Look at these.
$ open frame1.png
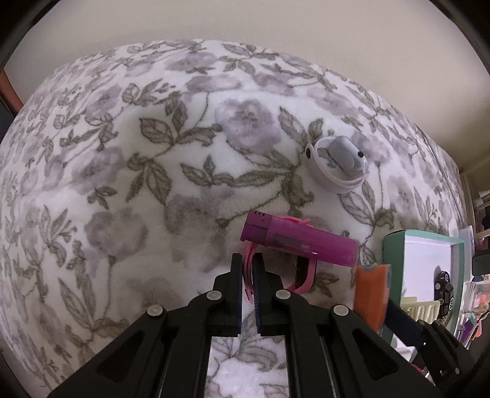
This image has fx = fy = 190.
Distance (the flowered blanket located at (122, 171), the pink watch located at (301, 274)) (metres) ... 0.17
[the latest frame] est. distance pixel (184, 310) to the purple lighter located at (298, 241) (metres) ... 0.07
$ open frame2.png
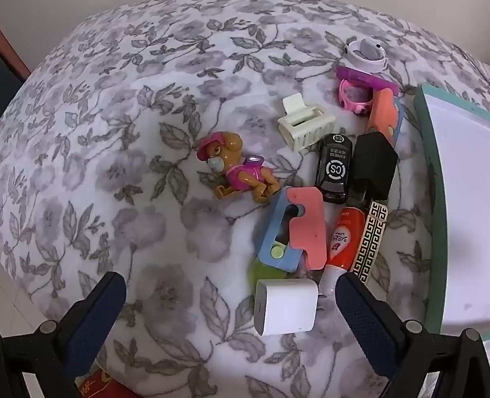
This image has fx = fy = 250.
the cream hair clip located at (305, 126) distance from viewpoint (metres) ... 0.22
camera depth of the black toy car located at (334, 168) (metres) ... 0.21
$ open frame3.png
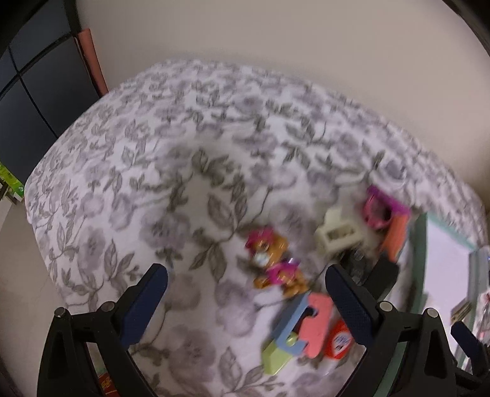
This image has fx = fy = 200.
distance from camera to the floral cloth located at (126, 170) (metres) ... 0.28
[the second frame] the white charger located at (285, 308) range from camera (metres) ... 0.16
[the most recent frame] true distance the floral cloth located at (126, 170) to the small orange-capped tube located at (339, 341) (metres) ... 0.38
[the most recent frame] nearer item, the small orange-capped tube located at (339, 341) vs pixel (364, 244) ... small orange-capped tube located at (339, 341)
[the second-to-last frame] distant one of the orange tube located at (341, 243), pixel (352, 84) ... pixel (352, 84)
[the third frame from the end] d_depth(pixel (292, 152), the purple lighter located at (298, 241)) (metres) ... 0.06
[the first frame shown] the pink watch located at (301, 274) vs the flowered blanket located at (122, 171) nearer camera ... pink watch
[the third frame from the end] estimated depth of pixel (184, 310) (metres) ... 0.07
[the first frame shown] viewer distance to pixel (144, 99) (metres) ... 0.17
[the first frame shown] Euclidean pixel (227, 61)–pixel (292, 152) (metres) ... 0.18
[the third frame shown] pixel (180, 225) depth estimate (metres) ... 0.23
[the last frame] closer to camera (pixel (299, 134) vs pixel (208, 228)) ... pixel (208, 228)
